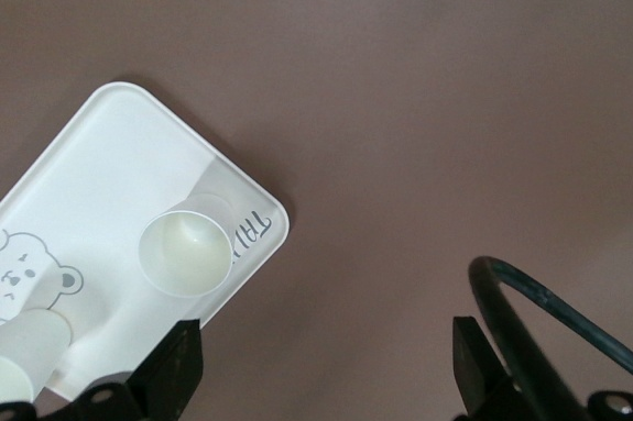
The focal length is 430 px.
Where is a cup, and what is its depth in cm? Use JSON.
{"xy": [35, 338], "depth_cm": 38.2}
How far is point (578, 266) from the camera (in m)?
0.48
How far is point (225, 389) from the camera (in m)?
0.47
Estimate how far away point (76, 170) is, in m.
0.39
